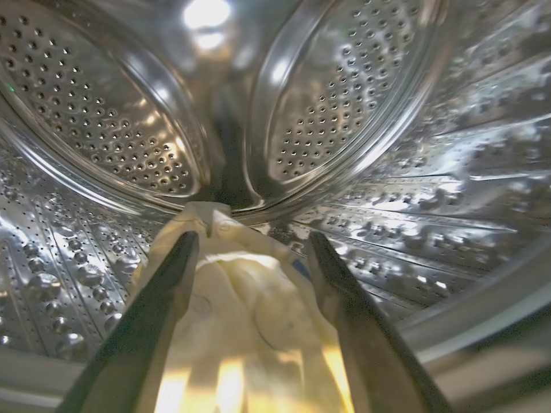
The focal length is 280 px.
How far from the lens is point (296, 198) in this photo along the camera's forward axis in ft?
1.20

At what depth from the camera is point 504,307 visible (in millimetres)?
127

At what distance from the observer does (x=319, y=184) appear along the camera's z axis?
0.35 m

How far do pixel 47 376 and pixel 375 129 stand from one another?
0.34 m

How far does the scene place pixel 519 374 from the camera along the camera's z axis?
0.11 metres

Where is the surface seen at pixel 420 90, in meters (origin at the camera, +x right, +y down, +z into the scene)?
(0.145, -0.117, 0.286)

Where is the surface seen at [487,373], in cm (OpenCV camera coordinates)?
(8.6, 6.8, 11.7)

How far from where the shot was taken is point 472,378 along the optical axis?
12.0 centimetres

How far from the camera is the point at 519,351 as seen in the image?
112mm

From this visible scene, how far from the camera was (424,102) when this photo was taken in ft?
0.93

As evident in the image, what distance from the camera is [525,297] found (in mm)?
122

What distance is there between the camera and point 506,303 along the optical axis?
5.02 inches

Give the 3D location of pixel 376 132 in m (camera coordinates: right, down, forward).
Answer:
(0.112, -0.082, 0.317)

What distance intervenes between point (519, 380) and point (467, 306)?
0.125ft
